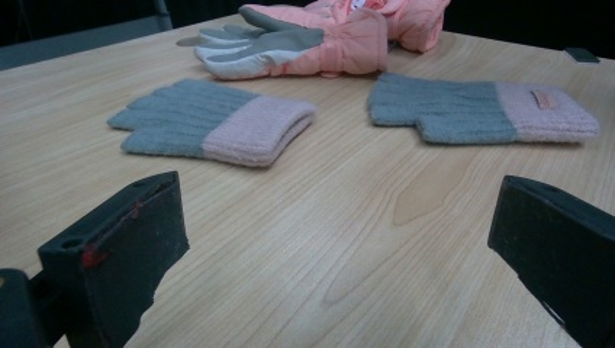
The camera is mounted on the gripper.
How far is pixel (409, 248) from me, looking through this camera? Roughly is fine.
About 16 cm from the camera.
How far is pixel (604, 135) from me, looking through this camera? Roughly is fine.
About 23 cm from the camera.
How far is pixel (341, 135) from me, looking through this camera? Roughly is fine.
About 24 cm from the camera.
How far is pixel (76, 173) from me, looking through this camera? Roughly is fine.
About 21 cm from the camera.
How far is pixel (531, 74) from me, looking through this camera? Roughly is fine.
About 33 cm from the camera.
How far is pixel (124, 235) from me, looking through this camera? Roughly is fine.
About 7 cm from the camera.
